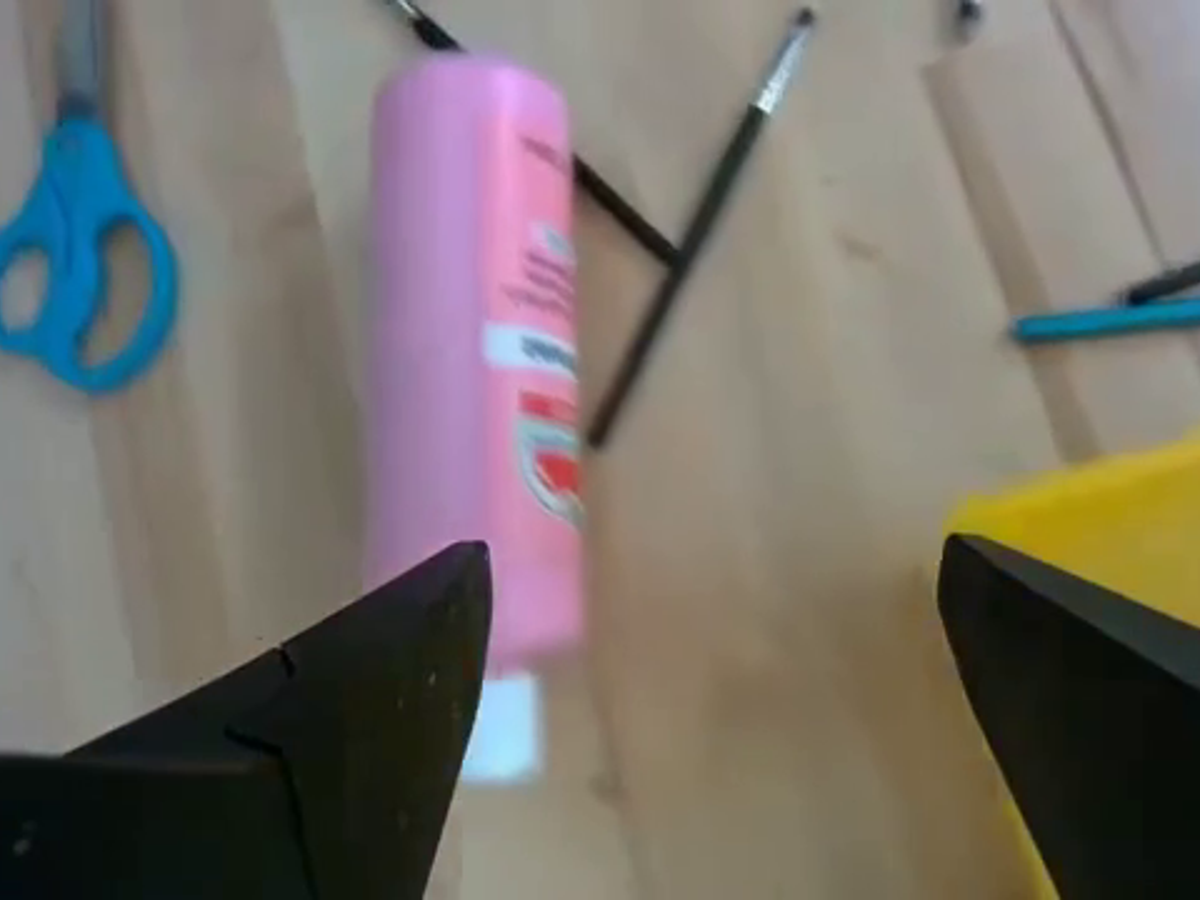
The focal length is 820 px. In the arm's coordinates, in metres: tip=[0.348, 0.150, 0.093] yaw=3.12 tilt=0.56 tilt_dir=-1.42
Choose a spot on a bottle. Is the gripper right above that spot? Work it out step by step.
Bottle: at (476, 353)
Spot straight below the gripper: (744, 599)
Gap right in the picture ~ -0.056 m
Gap up in the picture ~ 0.051 m
Picture right, in the arm's axes = (cos(yaw), sin(yaw)) = (cos(3.12), sin(3.12)) = (-1.000, 0.022)
Picture up, in the arm's axes = (-sin(yaw), cos(yaw)) = (-0.022, -1.000)
Move = gap right * picture right + gap up * picture up = -0.056 * (-1.000, 0.022) + 0.051 * (-0.022, -1.000) = (0.055, -0.052) m
New position = tip + move = (0.348, 0.150) + (0.055, -0.052) = (0.403, 0.098) m
Length of the move = sqrt(0.055**2 + (-0.052)**2) = 0.076 m
Lined up (within 0.02 m)? 0.076 >= 0.02, so no
